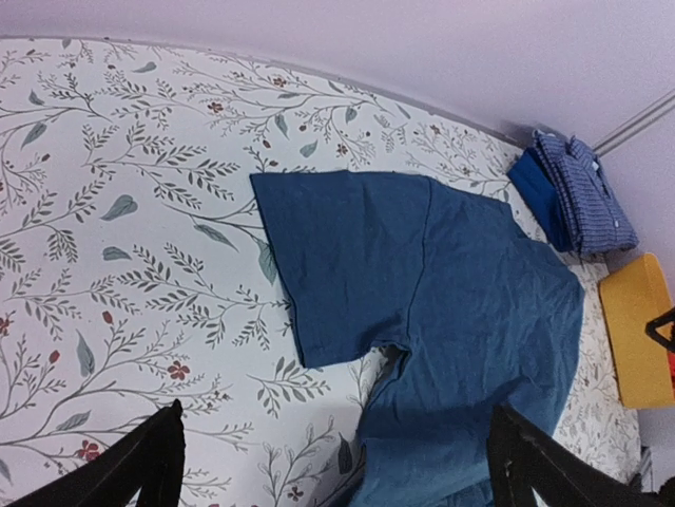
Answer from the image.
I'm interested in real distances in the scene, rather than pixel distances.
Euclidean distance pixel x=275, y=368 to pixel x=393, y=47: 0.404 m
which farther pixel x=259, y=334 or pixel x=524, y=47: pixel x=524, y=47
far object pixel x=597, y=120 vs pixel x=386, y=93: pixel x=597, y=120
3D dist pixel x=524, y=47 to pixel x=259, y=334: 0.515 m
pixel x=275, y=368 distance from viewpoint: 0.263 m
